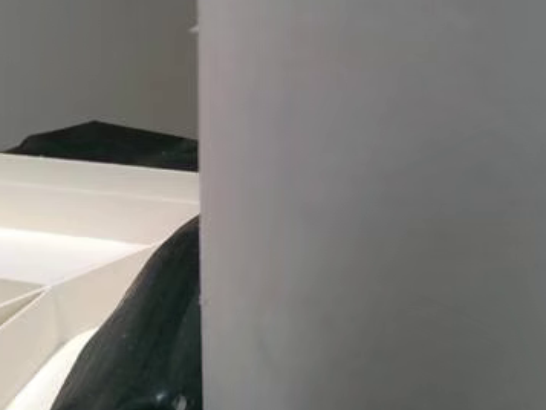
What distance is pixel (112,346) from the camera at (inches)? Answer: About 2.6 inches.
the depth at pixel (104,334) (inches)? Answer: About 2.7 inches.
distance camera pixel (80,387)
Answer in inches. Answer: About 2.5 inches.
please estimate depth for pixel (91,357)
Answer in inches. Answer: About 2.6 inches.
Please tell me the depth of pixel (152,363) as seen from the camera. Answer in inches. Answer: About 2.4 inches.
Depth estimate for pixel (487,19), please. Answer in inches. Answer: About 1.9 inches.
Could you estimate how far pixel (107,348) is from the camera (inches)? Answer: About 2.6 inches.
